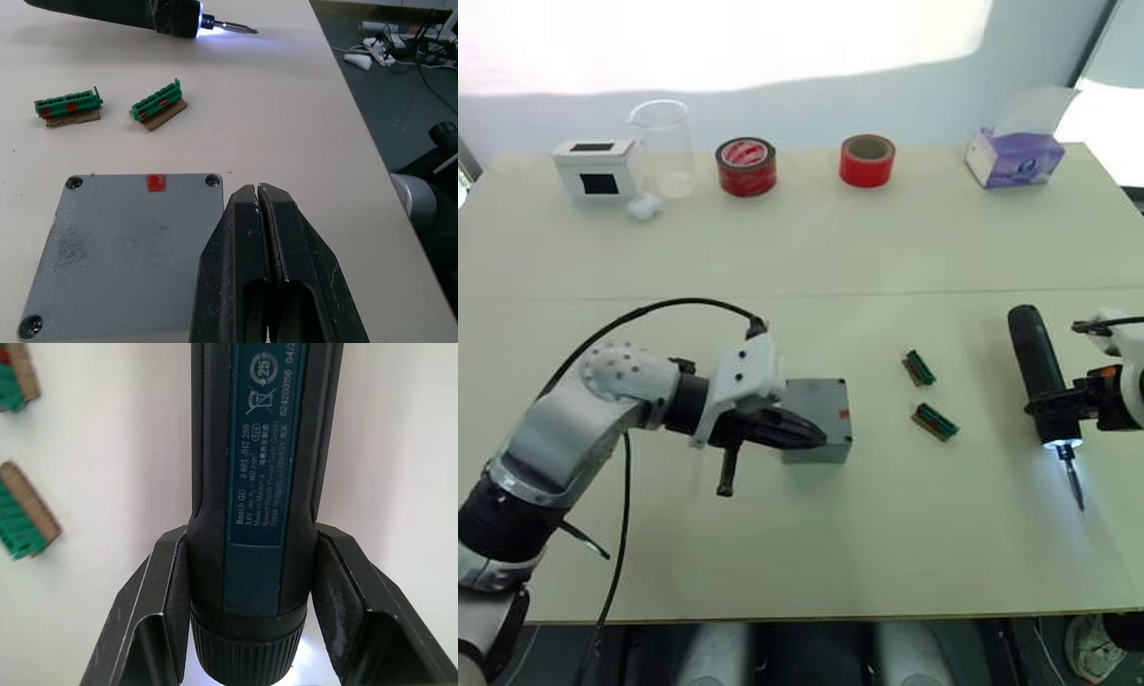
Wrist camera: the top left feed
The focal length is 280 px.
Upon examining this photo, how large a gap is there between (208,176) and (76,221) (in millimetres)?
58

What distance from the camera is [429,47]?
141.9cm

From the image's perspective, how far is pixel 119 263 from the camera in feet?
0.340

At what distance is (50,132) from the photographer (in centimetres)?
20.7

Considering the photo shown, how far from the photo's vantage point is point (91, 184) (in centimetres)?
12.3

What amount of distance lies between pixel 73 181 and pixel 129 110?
0.365 ft

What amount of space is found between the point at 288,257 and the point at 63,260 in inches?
3.40

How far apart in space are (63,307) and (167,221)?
4.6cm

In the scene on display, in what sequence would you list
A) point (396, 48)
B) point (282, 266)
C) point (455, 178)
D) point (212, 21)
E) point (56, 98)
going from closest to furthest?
point (282, 266), point (56, 98), point (212, 21), point (455, 178), point (396, 48)

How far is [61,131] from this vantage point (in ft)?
0.682

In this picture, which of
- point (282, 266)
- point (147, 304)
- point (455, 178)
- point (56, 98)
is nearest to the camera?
point (282, 266)

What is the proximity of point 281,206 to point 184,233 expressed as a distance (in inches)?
2.17

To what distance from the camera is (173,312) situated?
0.311 ft

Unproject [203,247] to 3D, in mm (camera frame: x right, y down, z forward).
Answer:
(-10, 30, 109)

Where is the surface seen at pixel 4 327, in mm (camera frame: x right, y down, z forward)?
(-102, 71, 126)

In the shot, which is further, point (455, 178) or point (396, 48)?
point (396, 48)

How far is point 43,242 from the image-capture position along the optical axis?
0.488 ft

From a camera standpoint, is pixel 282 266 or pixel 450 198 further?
pixel 450 198

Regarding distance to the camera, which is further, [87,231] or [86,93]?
[86,93]

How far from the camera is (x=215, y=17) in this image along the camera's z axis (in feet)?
1.023

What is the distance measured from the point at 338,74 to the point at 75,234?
0.861ft

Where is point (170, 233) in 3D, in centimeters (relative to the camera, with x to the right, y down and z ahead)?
(-2.3, 2.5, 11.2)

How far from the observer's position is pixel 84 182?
0.123m
